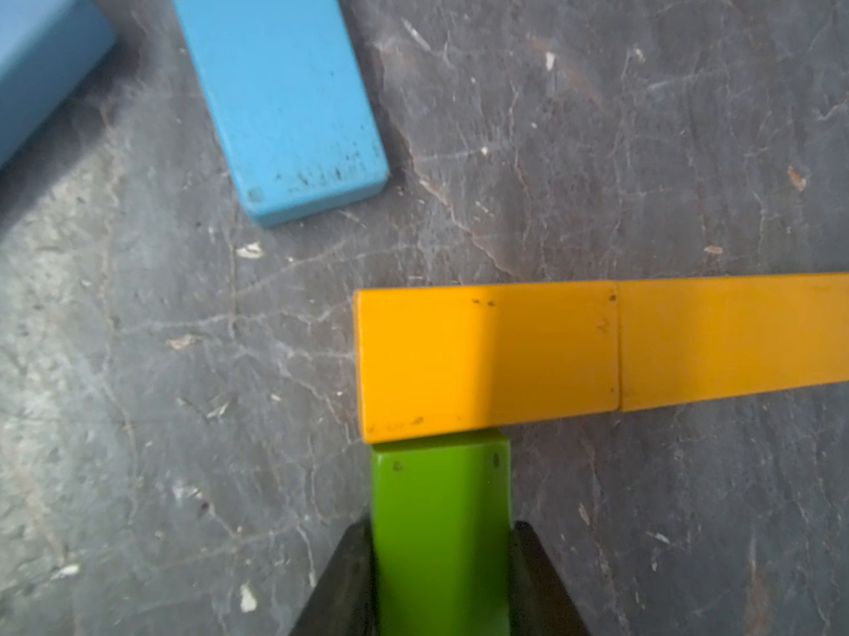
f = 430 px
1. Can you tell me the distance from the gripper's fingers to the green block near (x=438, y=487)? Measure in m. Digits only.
0.021
